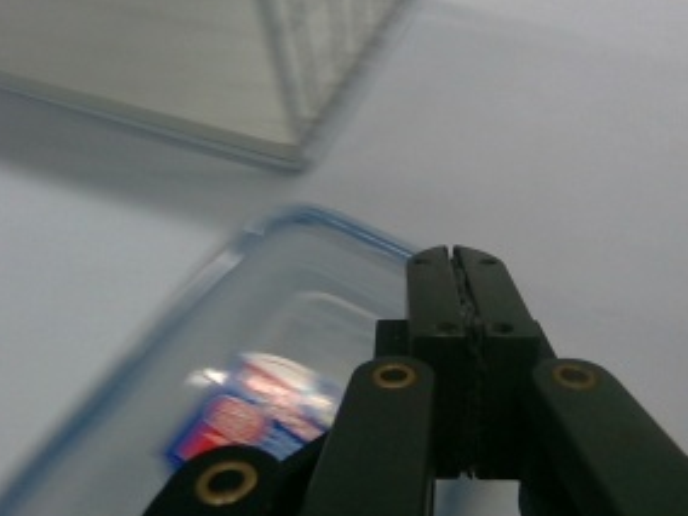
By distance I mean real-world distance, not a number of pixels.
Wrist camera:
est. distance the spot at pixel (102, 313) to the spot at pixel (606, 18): 29.8 centimeters
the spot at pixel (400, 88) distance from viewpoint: 26.9 centimeters
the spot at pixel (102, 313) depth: 21.6 centimeters
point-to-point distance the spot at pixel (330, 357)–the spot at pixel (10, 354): 12.1 centimeters
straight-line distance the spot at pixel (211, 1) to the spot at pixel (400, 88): 12.5 centimeters
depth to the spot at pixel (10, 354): 21.1 centimeters
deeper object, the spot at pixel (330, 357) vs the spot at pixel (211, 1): the spot at pixel (211, 1)
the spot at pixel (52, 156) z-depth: 27.2 centimeters
